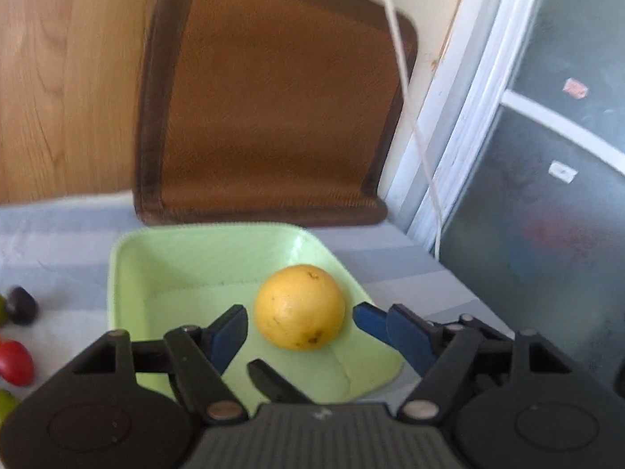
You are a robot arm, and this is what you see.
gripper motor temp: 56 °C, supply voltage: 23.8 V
Width of the yellow lemon @ (299, 306) greater than 44 mm? Format: JSON Answer: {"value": true}
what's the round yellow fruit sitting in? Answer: The light green tray
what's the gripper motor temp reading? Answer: 56 °C
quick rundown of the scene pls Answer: A gripper is reaching toward a light green tray on a striped surface. A brown item with a darker border stands upright behind it, with a wood-look panel in back and a white-framed glass panel on the right. A few small items, including a red one and a dark one, sit at the left edge.
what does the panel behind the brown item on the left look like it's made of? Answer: Wood
closest to cam between the striped counter @ (47, 248) and the brown mat @ (279, 105)? Format: JSON Answer: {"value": "striped counter"}
